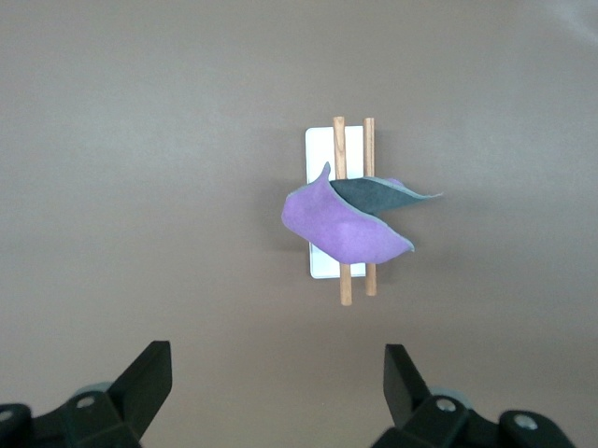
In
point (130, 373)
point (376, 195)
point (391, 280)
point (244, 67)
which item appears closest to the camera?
point (130, 373)

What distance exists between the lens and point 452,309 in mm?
620

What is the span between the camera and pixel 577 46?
55.9cm

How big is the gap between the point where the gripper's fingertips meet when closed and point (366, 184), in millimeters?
311

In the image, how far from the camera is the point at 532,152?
1.908ft

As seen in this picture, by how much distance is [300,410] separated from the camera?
2.098ft

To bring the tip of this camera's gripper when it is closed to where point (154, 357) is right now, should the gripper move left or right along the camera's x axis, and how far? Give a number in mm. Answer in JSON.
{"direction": "left", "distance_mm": 46}

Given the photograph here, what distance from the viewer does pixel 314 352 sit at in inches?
24.56

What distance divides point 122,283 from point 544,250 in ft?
2.321

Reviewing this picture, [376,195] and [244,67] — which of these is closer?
[376,195]

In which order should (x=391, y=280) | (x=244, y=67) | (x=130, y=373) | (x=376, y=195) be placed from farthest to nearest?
(x=391, y=280) → (x=244, y=67) → (x=376, y=195) → (x=130, y=373)

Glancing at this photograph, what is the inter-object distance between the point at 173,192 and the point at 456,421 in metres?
0.545

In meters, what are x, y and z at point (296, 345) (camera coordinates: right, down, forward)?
(-0.009, 0.202, 0.621)

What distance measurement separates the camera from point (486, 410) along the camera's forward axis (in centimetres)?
65.1

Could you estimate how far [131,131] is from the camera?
55.6cm

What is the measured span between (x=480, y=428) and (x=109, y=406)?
0.363 feet

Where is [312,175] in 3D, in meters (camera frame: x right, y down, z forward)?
(0.017, -0.084, 0.573)

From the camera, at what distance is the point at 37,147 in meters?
0.554

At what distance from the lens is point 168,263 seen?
0.591 m

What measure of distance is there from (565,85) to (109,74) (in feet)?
2.319

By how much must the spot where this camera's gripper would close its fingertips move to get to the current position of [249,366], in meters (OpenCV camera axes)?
(-0.079, 0.177, 0.459)

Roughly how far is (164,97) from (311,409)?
0.576 m

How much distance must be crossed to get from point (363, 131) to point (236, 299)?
337 millimetres

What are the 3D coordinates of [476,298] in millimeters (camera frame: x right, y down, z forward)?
(299, 121, 618)

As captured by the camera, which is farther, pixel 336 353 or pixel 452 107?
pixel 336 353

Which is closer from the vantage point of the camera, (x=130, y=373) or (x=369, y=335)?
(x=130, y=373)

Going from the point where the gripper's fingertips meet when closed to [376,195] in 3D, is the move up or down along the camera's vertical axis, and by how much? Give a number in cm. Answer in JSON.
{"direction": "up", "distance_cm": 10.2}
